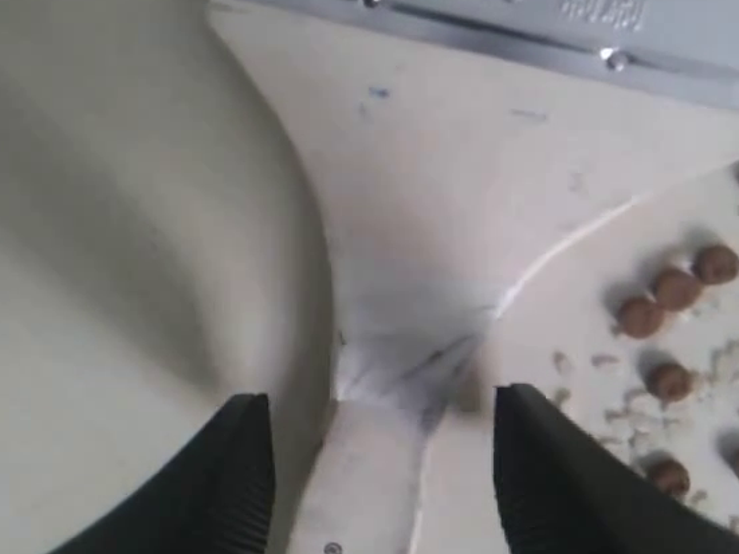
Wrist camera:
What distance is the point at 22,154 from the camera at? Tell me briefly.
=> The range from the camera to the point at 22,154 is 0.129 metres.
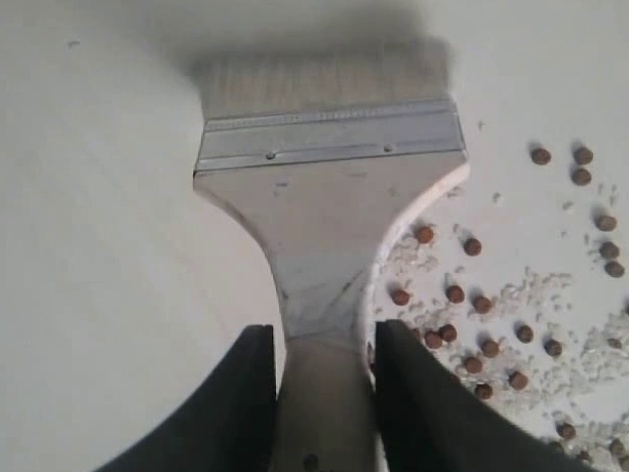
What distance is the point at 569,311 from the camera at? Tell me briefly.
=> The range from the camera to the point at 569,311 is 0.237 metres.
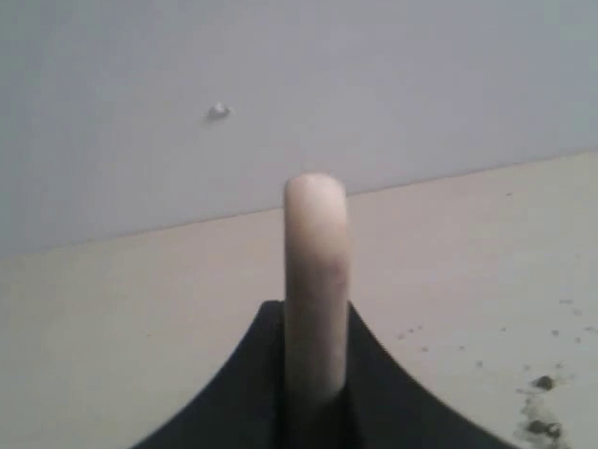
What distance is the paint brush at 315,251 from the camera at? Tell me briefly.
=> The range from the camera to the paint brush at 315,251 is 0.076 metres.
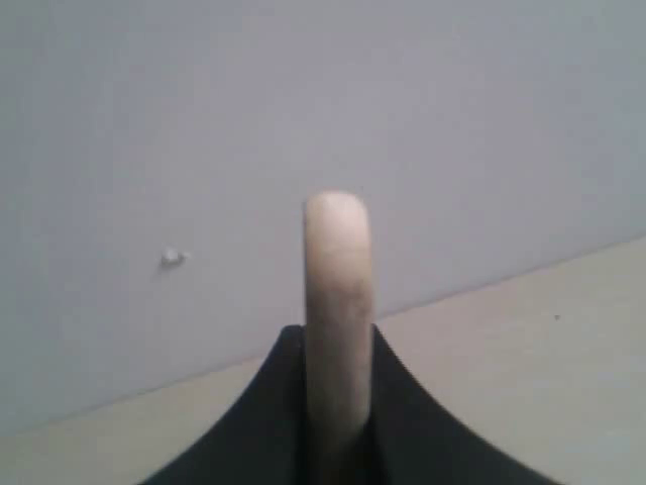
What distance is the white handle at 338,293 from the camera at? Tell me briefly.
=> The range from the camera to the white handle at 338,293 is 0.078 metres.
